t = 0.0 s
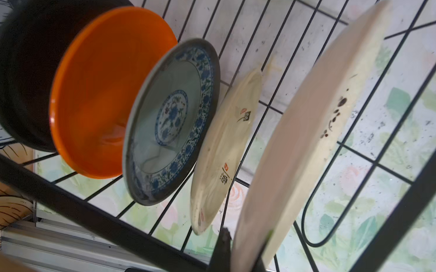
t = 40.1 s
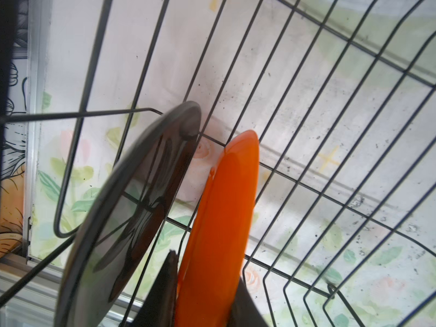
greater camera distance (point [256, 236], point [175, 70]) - point [256, 236]
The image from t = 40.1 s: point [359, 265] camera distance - 0.245 m
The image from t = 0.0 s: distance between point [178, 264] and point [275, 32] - 0.242 m
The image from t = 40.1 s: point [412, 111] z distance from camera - 0.189 m
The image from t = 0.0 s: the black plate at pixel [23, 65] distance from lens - 0.153 m
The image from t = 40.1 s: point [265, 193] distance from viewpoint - 0.216 m
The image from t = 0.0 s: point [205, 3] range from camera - 0.240 m
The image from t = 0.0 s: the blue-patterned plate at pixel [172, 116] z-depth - 0.190 m
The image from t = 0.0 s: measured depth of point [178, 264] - 0.144 m
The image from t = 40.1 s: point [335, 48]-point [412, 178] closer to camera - point [335, 48]
